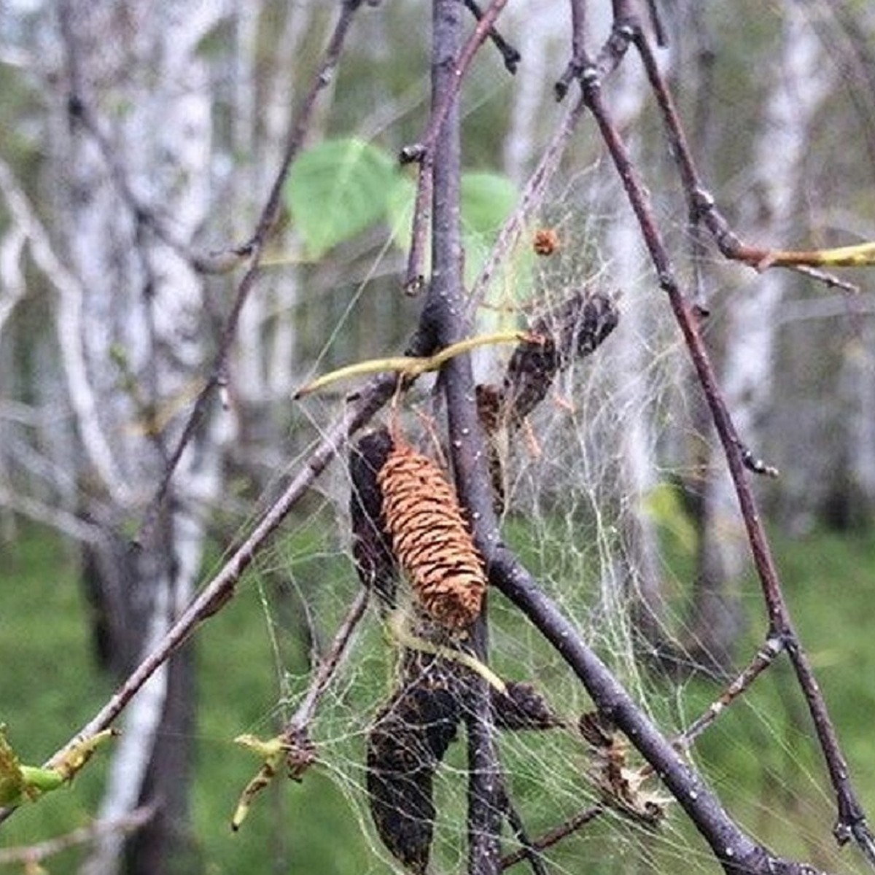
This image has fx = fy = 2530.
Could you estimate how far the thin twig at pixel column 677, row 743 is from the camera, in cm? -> Estimated at 36 centimetres.
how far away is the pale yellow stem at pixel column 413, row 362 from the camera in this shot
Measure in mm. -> I'd say 377 millimetres.
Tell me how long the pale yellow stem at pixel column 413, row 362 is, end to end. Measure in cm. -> Roughly 4 centimetres at its longest.
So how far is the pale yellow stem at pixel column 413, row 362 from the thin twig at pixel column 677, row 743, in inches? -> Around 3 inches.
